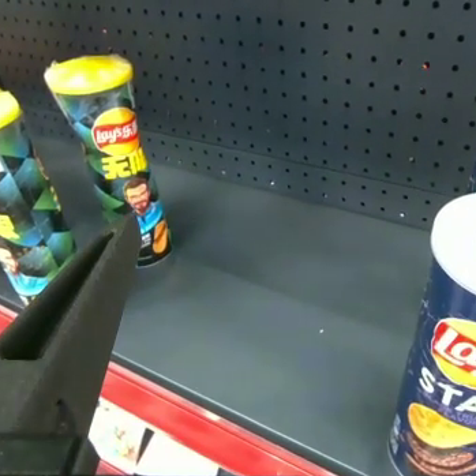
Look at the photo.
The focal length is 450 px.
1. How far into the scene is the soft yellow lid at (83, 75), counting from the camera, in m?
0.348
